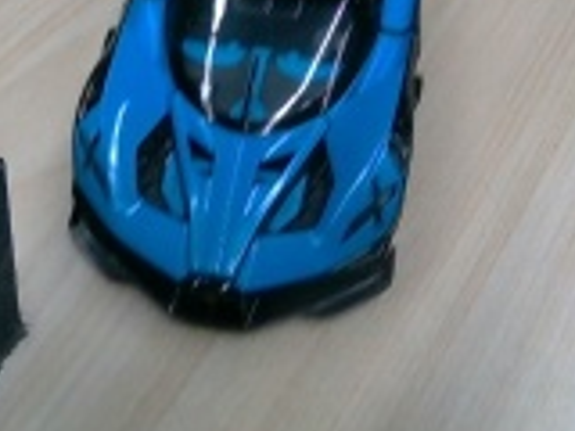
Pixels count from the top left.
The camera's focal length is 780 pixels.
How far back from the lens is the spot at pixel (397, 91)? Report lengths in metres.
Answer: That's 0.155 m.
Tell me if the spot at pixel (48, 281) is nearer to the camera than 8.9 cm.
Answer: Nope.
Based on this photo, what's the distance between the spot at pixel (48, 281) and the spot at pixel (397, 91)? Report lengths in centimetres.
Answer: That's roughly 8.1 cm.
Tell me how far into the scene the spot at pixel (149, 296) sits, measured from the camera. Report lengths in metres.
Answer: Roughly 0.159 m from the viewpoint.
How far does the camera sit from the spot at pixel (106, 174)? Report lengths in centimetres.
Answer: The depth is 14.8 cm.
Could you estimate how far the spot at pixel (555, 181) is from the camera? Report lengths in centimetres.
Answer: Roughly 17.5 cm.
